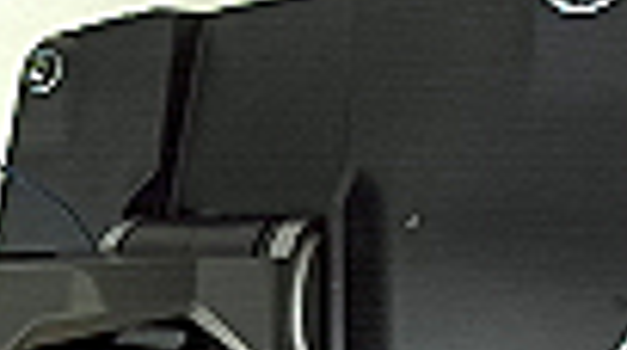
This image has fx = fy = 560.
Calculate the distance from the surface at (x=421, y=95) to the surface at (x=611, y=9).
approx. 13.9 centimeters
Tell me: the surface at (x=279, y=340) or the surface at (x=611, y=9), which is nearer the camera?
the surface at (x=279, y=340)
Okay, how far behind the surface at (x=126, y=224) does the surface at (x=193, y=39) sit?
approx. 14.8 centimeters
